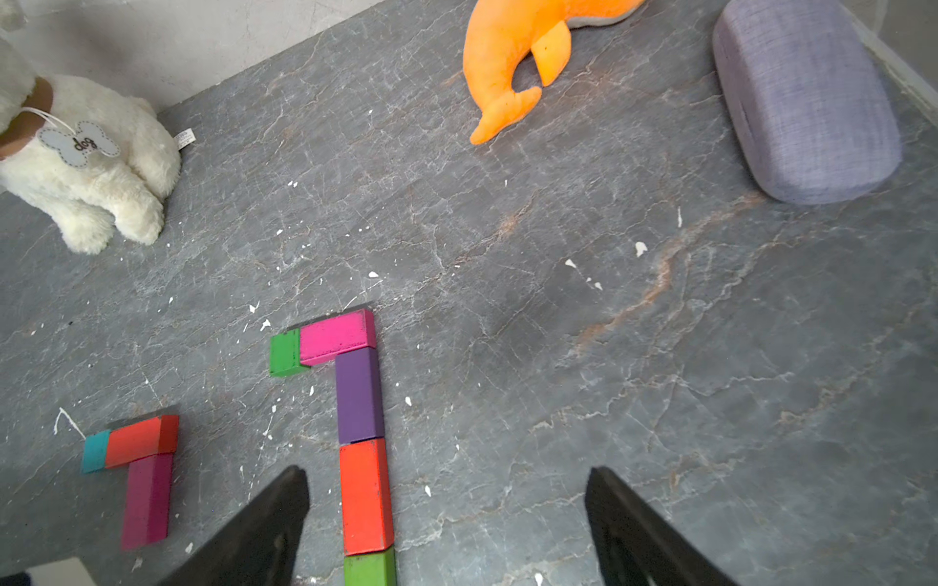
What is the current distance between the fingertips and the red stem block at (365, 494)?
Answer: 15.3 centimetres
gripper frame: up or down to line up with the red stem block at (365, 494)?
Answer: down
